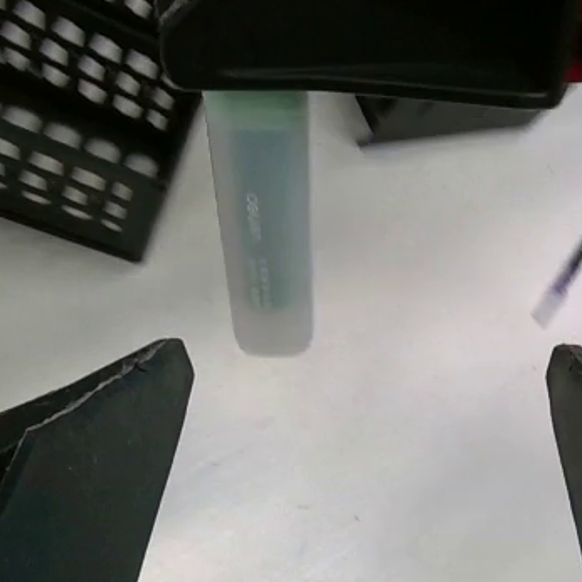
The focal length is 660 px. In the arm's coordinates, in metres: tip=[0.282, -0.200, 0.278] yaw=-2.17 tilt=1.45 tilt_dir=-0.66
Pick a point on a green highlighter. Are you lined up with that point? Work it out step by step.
Green highlighter: pixel (258, 130)
Where the gripper would land if it went straight down: (160, 544)
Error right in the image ≈ -0.034 m, after correcting for the viewing angle (in raw pixels, the point is right of the landing spot)
Error up in the image ≈ 0.045 m
Image right, in the arm's axes = (cos(yaw), sin(yaw)) = (cos(-2.17), sin(-2.17)) = (-0.564, -0.826)
Image up, in the arm's axes = (-sin(yaw), cos(yaw)) = (0.826, -0.564)
Move = error right × image right + error up × image up = -0.034 × (-0.564, -0.826) + 0.045 × (0.826, -0.564) = (0.056, 0.003) m
Target = tip + move = (0.282, -0.200) + (0.056, 0.003) = (0.338, -0.197) m
Length of the move = √(0.056² + 0.003²) = 0.056 m
Lined up (within 0.02 m)? 0.056 ≥ 0.02, so no
